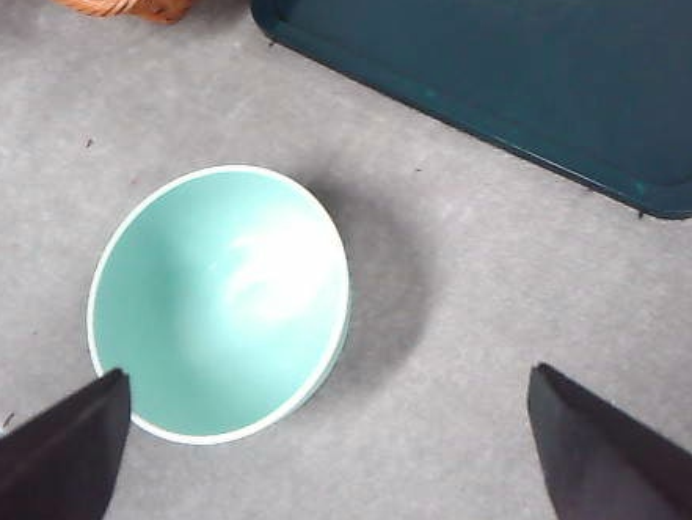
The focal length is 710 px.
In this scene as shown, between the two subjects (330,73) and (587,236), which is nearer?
(587,236)

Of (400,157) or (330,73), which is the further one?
(330,73)

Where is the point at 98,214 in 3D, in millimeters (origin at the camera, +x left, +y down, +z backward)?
(141, -26, -398)

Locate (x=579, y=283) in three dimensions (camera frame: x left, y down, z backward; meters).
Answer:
(-0.103, 0.010, -0.316)

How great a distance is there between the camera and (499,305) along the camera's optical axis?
32.3 cm

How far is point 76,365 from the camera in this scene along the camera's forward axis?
37.6 cm

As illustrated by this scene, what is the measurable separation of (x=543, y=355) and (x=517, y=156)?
0.312 ft

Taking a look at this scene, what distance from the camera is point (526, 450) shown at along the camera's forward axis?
0.304m

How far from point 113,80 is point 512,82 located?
0.235m

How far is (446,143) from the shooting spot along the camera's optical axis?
0.351 meters

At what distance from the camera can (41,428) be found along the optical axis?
0.099 meters

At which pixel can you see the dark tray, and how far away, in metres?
(545, 19), 0.351 metres

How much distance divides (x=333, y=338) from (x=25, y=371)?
18.6 centimetres

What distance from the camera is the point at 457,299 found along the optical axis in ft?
1.080

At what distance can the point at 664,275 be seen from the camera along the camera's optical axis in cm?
30.7

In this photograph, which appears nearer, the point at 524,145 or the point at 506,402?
the point at 506,402

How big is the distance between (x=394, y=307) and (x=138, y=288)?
0.126m

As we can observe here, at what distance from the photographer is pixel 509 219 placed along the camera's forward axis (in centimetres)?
33.2
